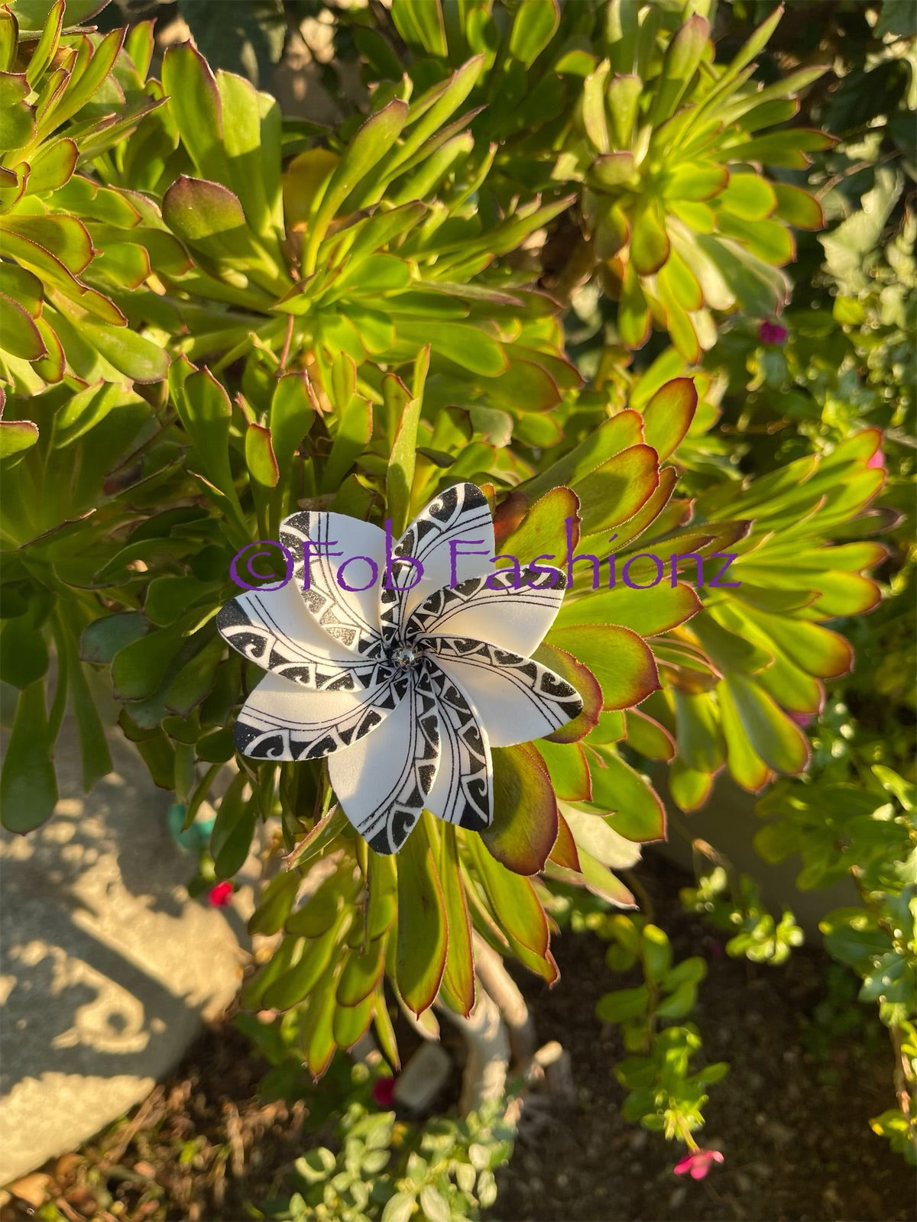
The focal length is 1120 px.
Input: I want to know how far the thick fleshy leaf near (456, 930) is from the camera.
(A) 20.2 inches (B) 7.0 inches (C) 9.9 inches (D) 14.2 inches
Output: (D)
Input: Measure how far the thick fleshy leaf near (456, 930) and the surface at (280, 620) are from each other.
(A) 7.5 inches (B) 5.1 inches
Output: (B)
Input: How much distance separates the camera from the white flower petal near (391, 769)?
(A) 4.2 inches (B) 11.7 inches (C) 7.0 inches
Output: (B)
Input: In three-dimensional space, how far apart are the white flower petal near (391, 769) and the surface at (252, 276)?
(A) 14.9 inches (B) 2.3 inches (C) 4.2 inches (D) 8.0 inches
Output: (D)
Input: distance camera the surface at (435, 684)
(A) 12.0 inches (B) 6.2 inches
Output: (A)
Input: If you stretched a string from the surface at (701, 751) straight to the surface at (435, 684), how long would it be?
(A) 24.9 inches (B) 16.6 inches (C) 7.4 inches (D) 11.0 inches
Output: (C)
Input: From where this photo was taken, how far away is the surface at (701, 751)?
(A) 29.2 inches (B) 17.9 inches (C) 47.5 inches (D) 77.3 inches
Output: (B)
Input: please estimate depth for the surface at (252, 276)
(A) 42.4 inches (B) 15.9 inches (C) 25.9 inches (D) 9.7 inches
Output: (B)
